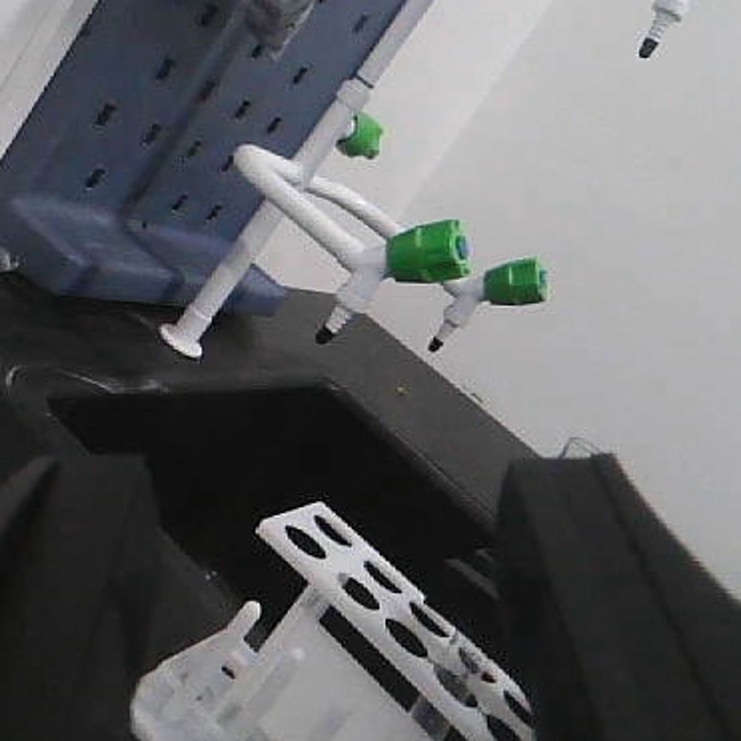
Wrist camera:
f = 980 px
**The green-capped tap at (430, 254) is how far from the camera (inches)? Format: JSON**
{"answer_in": 26}

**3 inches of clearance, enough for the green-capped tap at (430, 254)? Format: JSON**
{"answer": true}

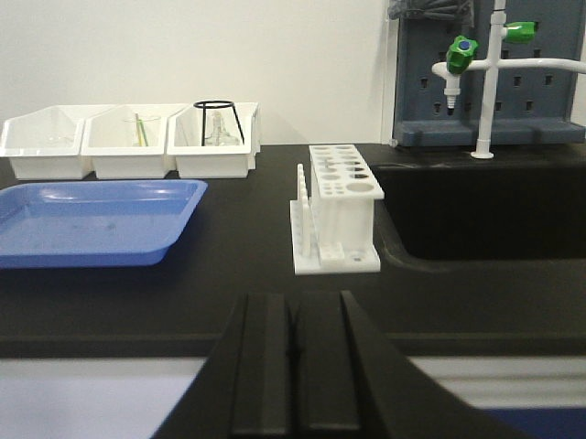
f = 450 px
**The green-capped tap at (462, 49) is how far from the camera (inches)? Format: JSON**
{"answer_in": 28}

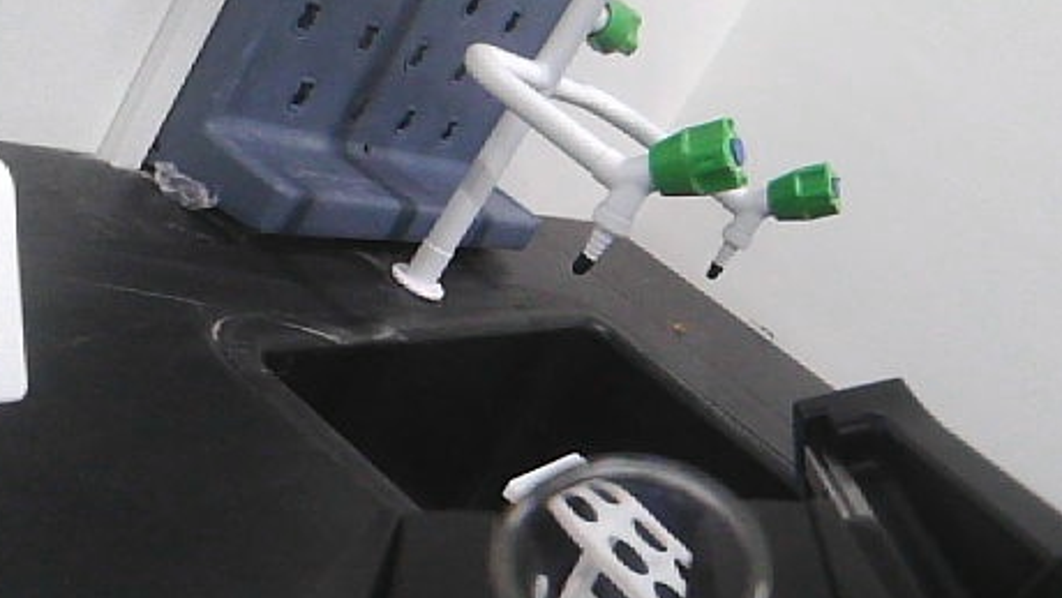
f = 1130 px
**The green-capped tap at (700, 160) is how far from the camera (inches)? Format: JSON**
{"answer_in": 26}

